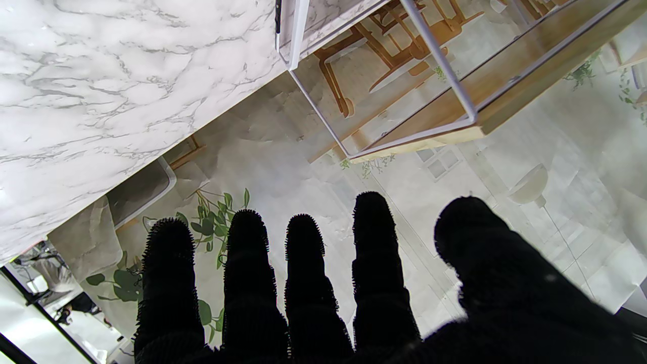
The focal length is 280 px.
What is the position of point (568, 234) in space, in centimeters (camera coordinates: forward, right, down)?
(73.4, 67.8, 13.5)

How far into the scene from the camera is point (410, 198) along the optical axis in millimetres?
678

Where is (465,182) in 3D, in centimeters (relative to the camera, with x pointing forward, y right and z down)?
(69.6, 37.6, -0.5)

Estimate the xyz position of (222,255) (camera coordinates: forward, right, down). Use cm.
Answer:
(63.3, -21.7, 16.1)

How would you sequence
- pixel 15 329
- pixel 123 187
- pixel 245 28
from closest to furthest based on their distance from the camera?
pixel 245 28 → pixel 123 187 → pixel 15 329

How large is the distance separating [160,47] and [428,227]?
64.4 centimetres

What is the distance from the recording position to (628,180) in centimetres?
79.3

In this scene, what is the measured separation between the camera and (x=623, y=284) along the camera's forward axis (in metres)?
0.756

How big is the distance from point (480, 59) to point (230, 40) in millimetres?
746

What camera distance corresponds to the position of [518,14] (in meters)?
0.778

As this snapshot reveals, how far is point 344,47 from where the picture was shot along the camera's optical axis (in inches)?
27.09

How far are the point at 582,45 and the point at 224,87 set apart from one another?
0.356 metres

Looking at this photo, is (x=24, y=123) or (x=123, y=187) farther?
(x=123, y=187)

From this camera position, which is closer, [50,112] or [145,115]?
[50,112]

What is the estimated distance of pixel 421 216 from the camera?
2.223ft

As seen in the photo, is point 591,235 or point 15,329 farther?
point 15,329

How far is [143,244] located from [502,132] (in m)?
0.935

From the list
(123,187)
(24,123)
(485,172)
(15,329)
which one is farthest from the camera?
(15,329)

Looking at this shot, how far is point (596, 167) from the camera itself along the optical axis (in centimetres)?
77.3

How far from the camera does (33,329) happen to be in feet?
4.182

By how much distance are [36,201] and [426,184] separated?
0.701 m

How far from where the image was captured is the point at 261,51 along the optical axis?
345 millimetres

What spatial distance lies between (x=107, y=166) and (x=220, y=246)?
0.326 metres
